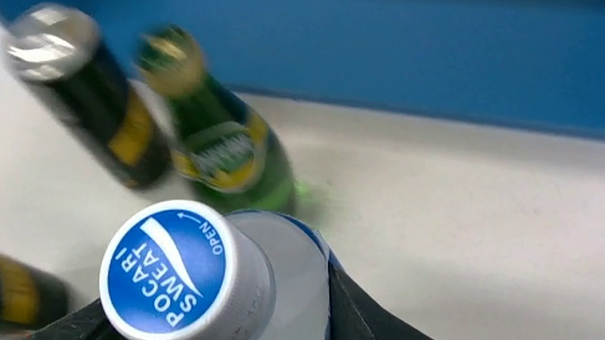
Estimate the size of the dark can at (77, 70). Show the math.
Actual span ~ 14.6 cm
Edges: (22, 15), (169, 164)
Span in pixels = sqrt((169 - 22)**2 + (164 - 15)**2) = 209 px
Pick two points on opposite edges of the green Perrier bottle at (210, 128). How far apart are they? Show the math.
Actual span ~ 4.8 cm
Edges: (173, 156), (245, 103)
Span in pixels = sqrt((245 - 173)**2 + (156 - 103)**2) = 89 px
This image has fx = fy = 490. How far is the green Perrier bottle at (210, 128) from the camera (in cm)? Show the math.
Distance from the camera = focal length * actual span / span in pixels = 490 * 4.8 / 89 = 26.4 cm
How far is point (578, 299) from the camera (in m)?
0.304
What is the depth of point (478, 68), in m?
0.369
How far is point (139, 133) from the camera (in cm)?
34.9
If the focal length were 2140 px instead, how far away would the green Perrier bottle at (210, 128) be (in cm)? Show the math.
Distance from the camera = focal length * actual span / span in pixels = 2140 * 4.8 / 89 = 115.4 cm
